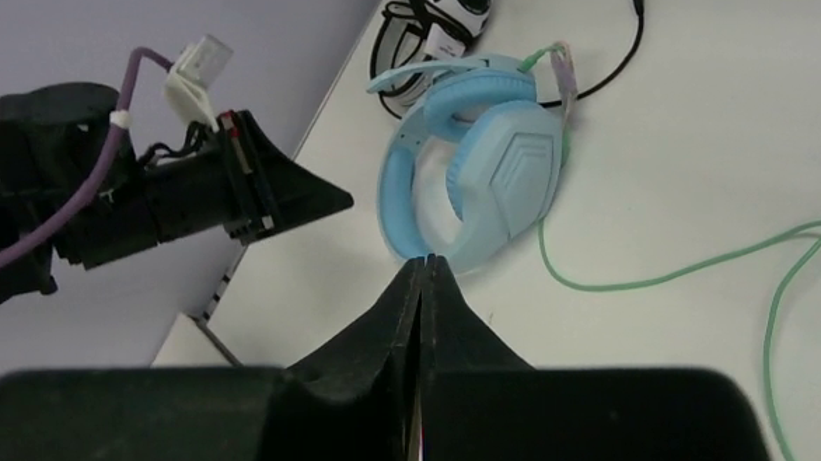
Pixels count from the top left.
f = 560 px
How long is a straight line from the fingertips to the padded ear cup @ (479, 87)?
0.348 meters.
